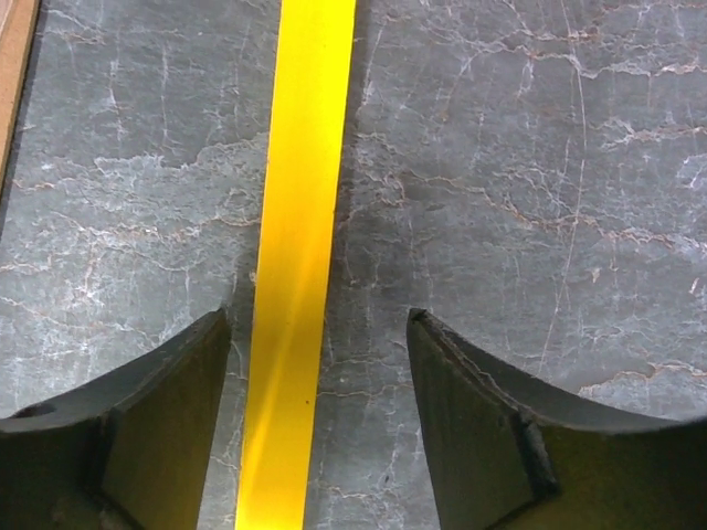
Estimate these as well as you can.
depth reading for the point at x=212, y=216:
14.8 cm.
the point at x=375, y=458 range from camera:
16.5 cm.
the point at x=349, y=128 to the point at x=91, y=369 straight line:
11.3 cm.
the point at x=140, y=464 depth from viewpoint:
7.5 cm.
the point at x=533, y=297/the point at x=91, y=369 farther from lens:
The point at x=533, y=297.
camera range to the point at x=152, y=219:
14.5 cm.
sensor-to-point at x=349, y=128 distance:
15.4 cm.
